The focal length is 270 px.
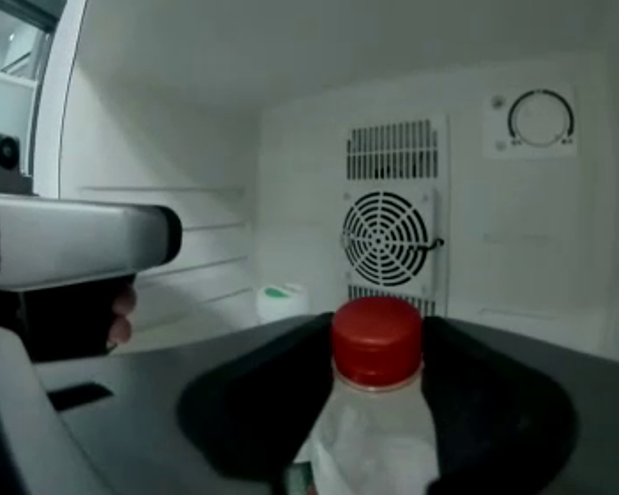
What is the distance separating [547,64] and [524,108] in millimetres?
35

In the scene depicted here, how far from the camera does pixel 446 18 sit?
0.297 ft

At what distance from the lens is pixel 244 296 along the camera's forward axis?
0.344 m

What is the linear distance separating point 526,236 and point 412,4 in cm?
16.0

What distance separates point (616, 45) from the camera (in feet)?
0.178

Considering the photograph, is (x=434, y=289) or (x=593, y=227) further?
(x=434, y=289)

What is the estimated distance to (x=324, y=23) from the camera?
0.375ft

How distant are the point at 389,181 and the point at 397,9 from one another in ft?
0.442

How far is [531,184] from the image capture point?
0.429 ft

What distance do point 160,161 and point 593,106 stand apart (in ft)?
1.174

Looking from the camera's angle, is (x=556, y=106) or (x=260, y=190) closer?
(x=556, y=106)

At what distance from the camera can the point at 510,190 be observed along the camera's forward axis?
14.2 cm

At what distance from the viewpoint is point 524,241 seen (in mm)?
141

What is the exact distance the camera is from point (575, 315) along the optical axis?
11.9cm

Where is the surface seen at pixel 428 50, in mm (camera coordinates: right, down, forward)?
(71, -124, 125)

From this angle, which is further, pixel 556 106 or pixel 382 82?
pixel 382 82

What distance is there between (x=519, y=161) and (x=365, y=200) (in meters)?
0.127

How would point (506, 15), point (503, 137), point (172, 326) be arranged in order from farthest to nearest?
point (172, 326)
point (503, 137)
point (506, 15)

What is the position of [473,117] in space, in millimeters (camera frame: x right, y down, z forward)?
(115, -91, 149)

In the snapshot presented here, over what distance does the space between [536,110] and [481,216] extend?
0.282ft

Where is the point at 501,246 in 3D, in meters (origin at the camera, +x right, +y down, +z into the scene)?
(0.130, 0.005, 0.154)

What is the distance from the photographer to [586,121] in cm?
9.4

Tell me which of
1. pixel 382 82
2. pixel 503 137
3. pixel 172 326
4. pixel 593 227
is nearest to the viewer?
pixel 593 227
